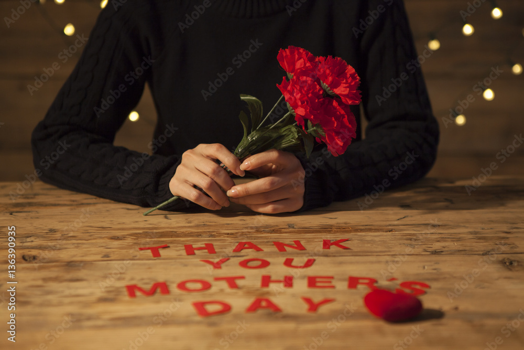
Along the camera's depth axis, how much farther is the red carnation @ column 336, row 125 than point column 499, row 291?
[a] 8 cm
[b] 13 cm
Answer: b
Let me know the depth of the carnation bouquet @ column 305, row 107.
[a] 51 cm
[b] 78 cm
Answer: b
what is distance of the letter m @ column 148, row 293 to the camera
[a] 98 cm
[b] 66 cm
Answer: b
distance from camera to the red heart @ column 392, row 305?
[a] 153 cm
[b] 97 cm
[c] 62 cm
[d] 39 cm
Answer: c
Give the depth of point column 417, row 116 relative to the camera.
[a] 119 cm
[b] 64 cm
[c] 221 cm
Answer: a
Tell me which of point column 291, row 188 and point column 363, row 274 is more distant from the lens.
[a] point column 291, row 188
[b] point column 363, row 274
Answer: a
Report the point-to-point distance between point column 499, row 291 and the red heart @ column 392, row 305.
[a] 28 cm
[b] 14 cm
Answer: b
